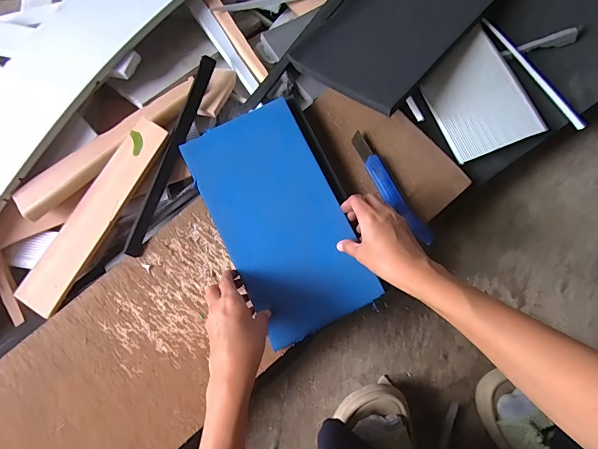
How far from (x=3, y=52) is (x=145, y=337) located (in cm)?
46.0

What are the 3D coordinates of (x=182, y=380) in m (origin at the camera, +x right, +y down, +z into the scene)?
(-0.144, 0.193, 0.456)

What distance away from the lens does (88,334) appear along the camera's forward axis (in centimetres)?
46.0

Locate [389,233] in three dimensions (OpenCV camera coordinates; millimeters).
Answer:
(93, 9, 388)

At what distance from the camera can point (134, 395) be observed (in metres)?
0.451

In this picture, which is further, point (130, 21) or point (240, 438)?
point (130, 21)

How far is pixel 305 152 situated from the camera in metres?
0.478

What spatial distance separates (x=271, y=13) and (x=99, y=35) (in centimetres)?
26.8

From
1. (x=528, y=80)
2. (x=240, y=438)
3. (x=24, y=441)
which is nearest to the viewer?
(x=240, y=438)

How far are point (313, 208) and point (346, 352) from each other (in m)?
0.218

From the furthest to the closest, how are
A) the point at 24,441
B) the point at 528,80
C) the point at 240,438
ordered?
the point at 528,80 → the point at 24,441 → the point at 240,438

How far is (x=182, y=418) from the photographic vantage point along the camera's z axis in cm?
45.1

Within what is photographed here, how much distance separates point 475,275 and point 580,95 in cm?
29.6

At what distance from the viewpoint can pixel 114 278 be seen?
47.4cm

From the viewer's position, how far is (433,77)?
53.6 centimetres

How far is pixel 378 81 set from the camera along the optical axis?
0.503 m

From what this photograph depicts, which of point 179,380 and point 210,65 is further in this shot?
point 210,65

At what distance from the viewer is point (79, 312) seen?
1.521 ft

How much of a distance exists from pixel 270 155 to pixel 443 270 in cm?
24.8

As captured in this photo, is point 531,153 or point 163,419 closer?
point 163,419

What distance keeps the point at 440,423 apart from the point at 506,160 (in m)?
0.362

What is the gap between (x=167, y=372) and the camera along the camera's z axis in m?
0.457

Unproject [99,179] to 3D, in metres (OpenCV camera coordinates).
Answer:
(-0.263, -0.059, 0.481)
